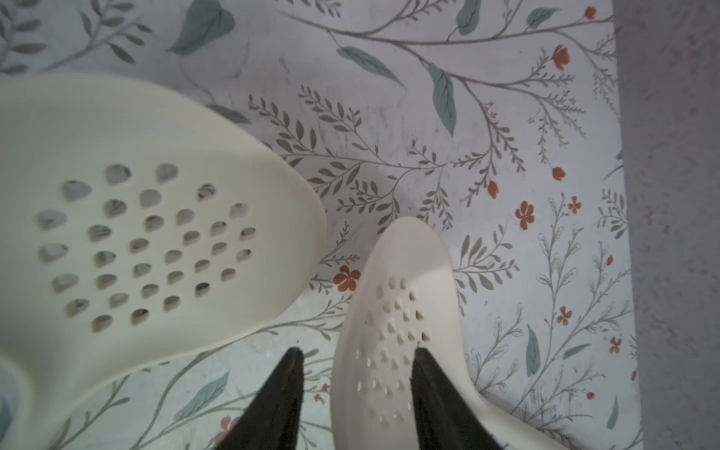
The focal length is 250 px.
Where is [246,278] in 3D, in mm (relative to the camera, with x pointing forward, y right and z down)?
(124, -54, 26)

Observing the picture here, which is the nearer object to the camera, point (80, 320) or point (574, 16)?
point (80, 320)

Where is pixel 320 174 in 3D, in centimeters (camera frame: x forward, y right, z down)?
(13.4, -2.0, -2.3)

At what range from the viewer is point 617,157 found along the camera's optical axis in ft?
0.639

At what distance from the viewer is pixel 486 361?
0.558ft

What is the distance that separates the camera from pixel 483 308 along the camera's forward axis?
16.7 centimetres

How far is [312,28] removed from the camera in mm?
130

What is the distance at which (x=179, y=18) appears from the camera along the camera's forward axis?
115 millimetres

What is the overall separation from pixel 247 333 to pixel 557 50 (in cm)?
25.9

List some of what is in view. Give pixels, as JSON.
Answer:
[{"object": "skimmer", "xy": [401, 311]}]

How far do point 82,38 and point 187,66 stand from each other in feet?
0.129

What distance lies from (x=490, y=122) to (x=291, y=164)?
12.9 cm

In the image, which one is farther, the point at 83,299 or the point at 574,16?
the point at 574,16

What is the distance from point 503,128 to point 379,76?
8.9cm

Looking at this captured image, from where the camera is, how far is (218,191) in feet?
0.306

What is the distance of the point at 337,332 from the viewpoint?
14.1cm

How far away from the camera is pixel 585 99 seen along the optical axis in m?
0.183

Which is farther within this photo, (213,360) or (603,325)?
(603,325)
